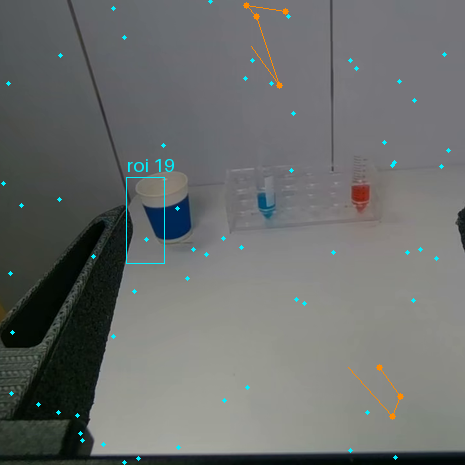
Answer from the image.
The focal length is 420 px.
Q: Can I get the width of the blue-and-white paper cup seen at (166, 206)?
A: I'd say 65 mm.
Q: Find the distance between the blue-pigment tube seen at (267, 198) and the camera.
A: It's about 640 mm away.
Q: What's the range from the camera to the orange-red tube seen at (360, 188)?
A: It's about 655 mm away.
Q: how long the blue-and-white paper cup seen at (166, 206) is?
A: Roughly 112 mm at its longest.
